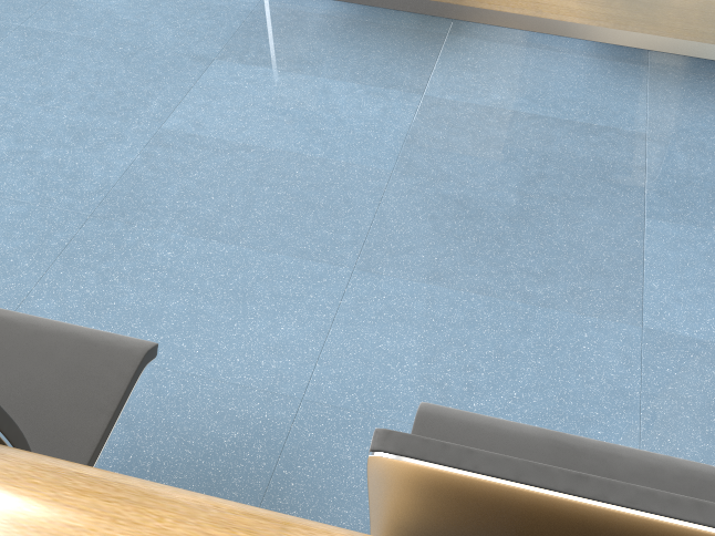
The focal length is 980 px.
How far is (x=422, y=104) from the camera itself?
3.26 meters

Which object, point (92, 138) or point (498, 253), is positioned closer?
point (498, 253)

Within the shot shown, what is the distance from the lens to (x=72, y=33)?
3.50 meters

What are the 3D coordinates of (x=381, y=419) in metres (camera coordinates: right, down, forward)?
(0.05, 0.33, 2.15)

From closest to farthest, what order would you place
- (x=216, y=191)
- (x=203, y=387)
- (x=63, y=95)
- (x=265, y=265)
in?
(x=203, y=387)
(x=265, y=265)
(x=216, y=191)
(x=63, y=95)

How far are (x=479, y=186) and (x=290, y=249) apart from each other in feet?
2.11

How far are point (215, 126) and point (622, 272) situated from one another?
131cm

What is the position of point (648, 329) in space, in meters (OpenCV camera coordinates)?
(0.72, 0.15, 2.44)

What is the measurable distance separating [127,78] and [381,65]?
34.3 inches

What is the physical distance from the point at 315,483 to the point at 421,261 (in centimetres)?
80

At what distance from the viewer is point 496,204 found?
283 cm

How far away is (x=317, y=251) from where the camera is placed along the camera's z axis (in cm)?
260

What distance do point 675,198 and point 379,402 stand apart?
49.4 inches

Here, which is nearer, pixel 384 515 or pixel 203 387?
pixel 384 515

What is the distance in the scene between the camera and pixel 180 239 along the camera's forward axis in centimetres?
260

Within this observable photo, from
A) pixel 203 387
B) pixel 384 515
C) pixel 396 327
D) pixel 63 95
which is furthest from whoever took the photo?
pixel 63 95

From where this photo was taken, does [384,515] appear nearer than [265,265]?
Yes

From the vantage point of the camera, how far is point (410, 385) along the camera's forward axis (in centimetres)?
223

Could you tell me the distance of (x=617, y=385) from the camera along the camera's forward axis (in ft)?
7.47

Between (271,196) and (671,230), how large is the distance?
3.71ft

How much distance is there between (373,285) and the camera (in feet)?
8.23

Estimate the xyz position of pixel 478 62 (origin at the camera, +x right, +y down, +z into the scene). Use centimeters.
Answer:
(43, -73, 353)

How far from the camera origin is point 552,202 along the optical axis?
286 centimetres
